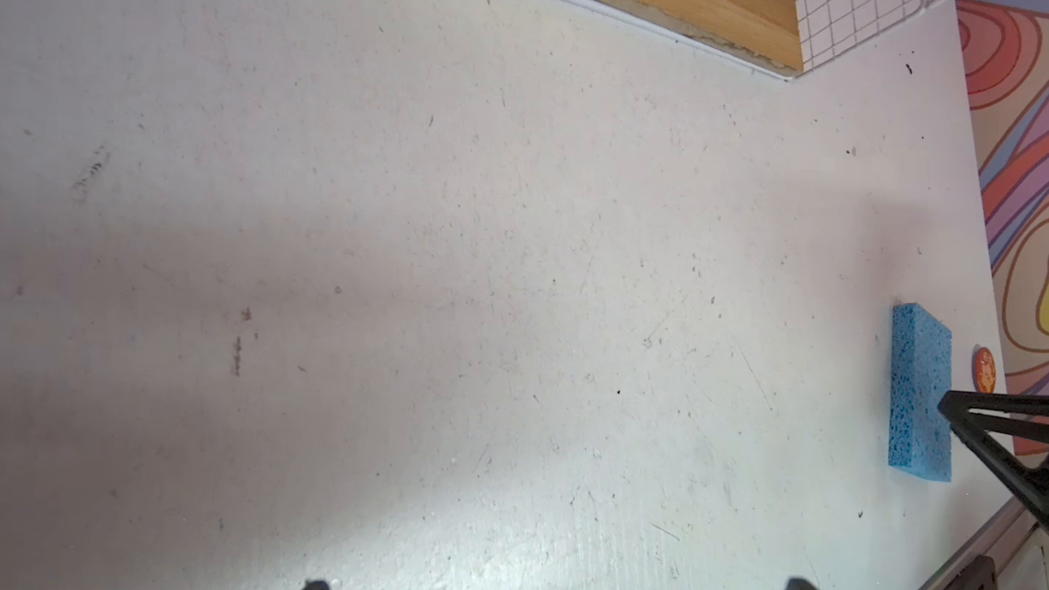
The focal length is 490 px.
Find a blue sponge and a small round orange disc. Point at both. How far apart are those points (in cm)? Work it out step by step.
Blue sponge: at (921, 340), depth ≈ 38.5 cm
Small round orange disc: at (985, 368), depth ≈ 50.2 cm
Difference in the image plane ≈ 15.4 cm
Depth difference = 50.2 - 38.5 = 11.7 cm
Distance = √(difference in the image plane² + depth difference²) = √(15.4² + 11.7²) = 19.3 cm
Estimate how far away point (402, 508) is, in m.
0.163
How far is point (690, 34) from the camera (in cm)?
26.3
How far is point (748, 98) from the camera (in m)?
0.303
